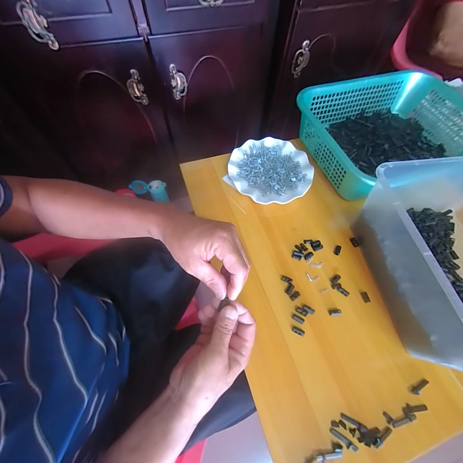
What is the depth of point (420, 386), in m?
0.319
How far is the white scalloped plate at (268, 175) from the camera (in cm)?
49.8
